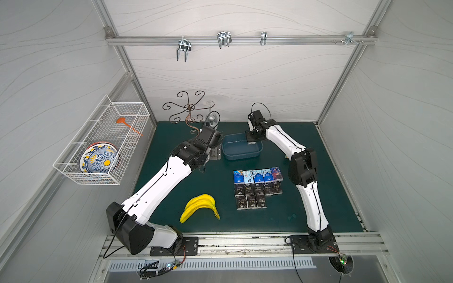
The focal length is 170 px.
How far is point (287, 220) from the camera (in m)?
0.82
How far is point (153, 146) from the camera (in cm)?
113.6
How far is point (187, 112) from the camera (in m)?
0.86
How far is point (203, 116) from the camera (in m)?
0.81
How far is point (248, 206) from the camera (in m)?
0.84
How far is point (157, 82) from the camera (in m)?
1.01
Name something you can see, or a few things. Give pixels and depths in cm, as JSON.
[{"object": "white blue tissue pack", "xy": [249, 178], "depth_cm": 93.2}, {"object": "black tissue pack top", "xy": [277, 188], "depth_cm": 90.5}, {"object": "red blue tissue pack", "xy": [276, 171], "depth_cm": 95.9}, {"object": "tilted black Face pack", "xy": [251, 200], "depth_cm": 86.3}, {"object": "black tissue pack on edge", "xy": [241, 201], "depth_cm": 85.6}, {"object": "dark blue tissue pack", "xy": [238, 175], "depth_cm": 94.4}]
